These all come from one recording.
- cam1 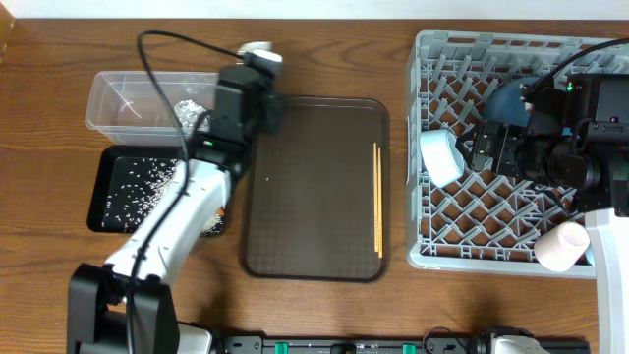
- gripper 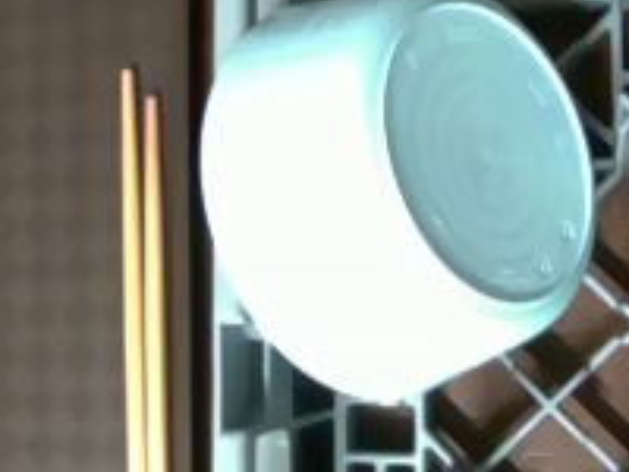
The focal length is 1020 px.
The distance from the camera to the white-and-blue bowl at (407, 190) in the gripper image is 24.8 centimetres.
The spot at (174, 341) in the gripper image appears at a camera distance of 38.3 centimetres.
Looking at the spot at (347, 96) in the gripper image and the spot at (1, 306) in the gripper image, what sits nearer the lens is the spot at (347, 96) in the gripper image.
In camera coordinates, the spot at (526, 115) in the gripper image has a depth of 28.3 centimetres.
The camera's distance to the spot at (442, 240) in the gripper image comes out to 25.1 centimetres.
